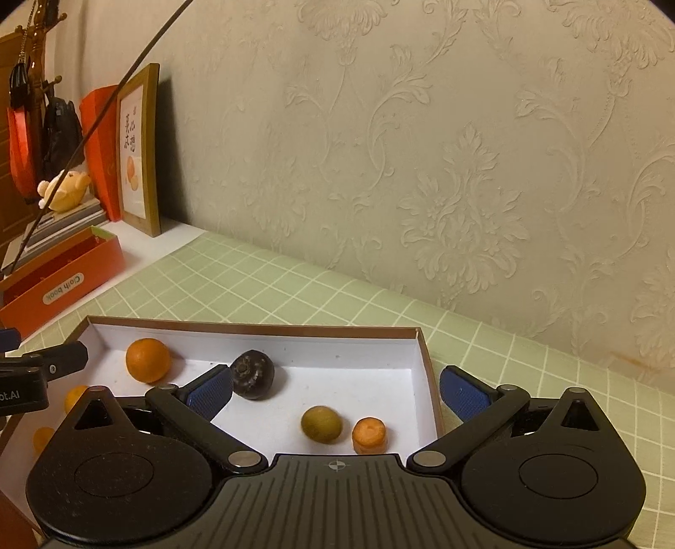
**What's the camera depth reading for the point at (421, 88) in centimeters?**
24.2 cm

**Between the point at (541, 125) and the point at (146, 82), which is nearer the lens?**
the point at (541, 125)

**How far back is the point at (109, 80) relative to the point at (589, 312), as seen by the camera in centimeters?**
38.0 cm

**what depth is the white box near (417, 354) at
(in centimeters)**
22.3 cm

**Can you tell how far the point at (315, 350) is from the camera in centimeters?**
24.4 cm

